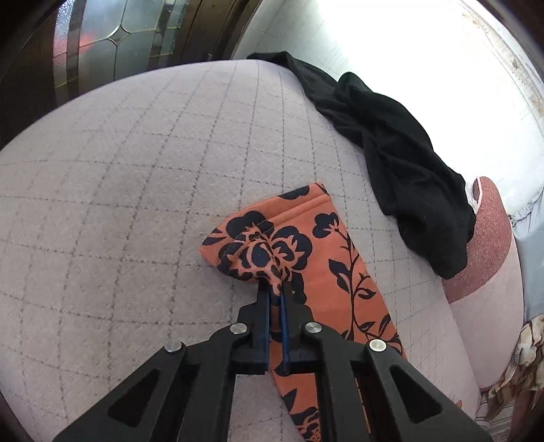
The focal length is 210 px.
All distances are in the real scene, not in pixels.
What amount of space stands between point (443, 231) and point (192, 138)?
0.292m

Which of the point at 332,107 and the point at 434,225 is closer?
the point at 434,225

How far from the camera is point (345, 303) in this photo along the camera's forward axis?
0.143 meters

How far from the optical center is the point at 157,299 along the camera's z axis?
9.7cm

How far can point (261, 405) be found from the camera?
0.307ft

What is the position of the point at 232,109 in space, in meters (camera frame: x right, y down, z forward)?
(-0.041, -0.129, 0.186)

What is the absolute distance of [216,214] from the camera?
5.31 inches

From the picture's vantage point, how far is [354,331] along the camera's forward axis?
135 millimetres

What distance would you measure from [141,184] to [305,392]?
0.173 m

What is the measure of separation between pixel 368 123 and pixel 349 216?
0.164 metres

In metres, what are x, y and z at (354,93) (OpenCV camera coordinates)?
(0.127, -0.214, 0.249)

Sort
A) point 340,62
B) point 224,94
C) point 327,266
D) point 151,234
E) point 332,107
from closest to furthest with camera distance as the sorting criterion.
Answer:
point 151,234, point 327,266, point 224,94, point 332,107, point 340,62

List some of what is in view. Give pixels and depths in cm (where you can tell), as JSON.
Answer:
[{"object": "pink backrest cushion", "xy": [482, 245]}, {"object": "crumpled black garment", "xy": [390, 153], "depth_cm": 23.0}, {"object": "quilted sofa seat", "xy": [135, 203], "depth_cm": 11.1}]

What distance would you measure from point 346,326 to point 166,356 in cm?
12.2

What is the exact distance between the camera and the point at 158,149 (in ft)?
0.436

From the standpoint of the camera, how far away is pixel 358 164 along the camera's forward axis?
238mm

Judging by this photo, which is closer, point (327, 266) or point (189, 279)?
point (189, 279)

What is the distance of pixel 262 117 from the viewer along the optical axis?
198 millimetres
